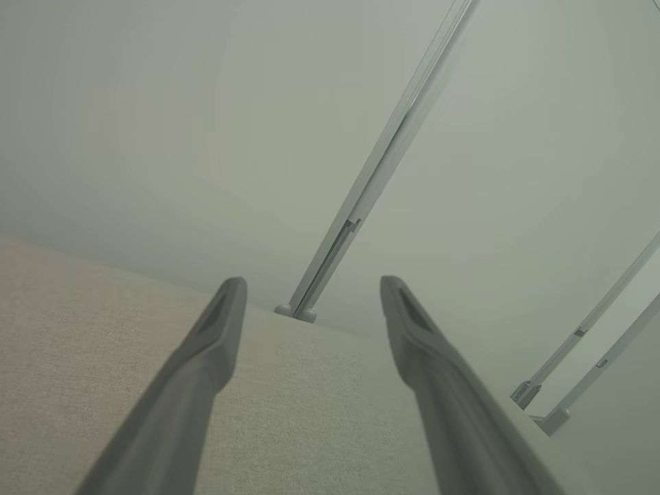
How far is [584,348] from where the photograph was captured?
3.935ft

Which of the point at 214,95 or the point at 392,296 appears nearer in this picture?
the point at 392,296

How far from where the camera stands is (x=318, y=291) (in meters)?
0.847

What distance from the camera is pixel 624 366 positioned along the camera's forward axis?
3.438ft

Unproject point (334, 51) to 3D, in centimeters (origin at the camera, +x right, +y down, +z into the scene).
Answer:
(0.7, -35.4, 62.3)

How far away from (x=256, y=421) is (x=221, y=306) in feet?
0.795

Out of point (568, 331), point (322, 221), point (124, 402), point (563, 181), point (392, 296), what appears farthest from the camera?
point (568, 331)

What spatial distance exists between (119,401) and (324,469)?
0.175 m

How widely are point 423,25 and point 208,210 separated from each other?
21.37 inches

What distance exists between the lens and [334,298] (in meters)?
0.871

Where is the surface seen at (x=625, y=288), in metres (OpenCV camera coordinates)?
(1.012, 0.140, 1.154)

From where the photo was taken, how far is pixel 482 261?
0.955m

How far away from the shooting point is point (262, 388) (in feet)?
1.081

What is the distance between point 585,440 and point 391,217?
986mm

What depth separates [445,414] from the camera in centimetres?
6.3

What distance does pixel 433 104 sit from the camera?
72.7cm

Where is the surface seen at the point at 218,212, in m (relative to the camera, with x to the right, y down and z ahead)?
(-0.224, -0.071, 0.677)

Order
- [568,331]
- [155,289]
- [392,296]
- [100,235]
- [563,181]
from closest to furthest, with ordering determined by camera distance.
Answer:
[392,296], [155,289], [100,235], [563,181], [568,331]

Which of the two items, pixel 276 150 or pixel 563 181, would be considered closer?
pixel 276 150

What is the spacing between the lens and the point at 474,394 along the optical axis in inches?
2.53

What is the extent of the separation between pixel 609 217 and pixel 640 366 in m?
0.469

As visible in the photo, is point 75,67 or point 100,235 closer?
point 75,67

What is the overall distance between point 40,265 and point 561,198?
112.0 cm
